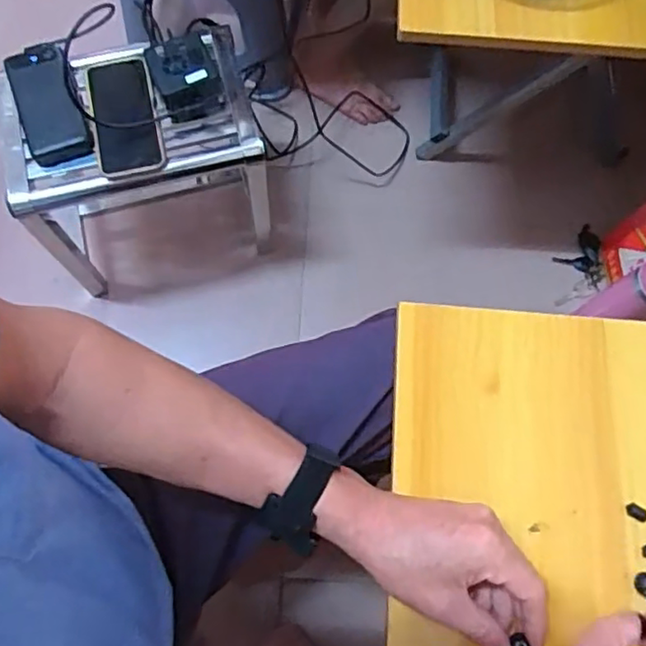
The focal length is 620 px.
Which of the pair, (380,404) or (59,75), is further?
(59,75)

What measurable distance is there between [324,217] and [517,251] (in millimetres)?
318

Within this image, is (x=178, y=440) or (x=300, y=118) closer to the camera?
(x=178, y=440)

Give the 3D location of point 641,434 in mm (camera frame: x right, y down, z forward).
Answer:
(239, 83, 468)

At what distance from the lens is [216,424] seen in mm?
389

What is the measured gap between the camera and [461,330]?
1.598ft

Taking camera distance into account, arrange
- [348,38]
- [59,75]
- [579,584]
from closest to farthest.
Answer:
[579,584]
[59,75]
[348,38]

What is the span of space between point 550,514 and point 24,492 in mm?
352

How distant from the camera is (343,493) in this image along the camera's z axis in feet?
1.336

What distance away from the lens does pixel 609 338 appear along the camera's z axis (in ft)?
1.572

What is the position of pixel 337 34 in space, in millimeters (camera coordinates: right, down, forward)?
(23, -456, 948)

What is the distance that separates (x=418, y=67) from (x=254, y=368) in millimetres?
708

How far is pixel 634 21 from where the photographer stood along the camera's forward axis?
56.4cm

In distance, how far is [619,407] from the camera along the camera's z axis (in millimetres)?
472

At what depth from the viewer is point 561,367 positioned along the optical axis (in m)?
0.473

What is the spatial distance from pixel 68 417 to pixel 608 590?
38.5 centimetres

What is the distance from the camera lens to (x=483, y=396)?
19.13 inches

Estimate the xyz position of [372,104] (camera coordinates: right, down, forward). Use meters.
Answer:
(0.084, -0.370, 1.021)

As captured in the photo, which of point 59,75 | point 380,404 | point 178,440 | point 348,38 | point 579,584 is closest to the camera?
point 178,440

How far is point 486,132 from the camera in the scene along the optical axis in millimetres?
986

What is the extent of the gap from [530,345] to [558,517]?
12.7 cm

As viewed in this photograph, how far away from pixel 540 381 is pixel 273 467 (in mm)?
217

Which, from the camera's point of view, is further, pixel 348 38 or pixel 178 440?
pixel 348 38
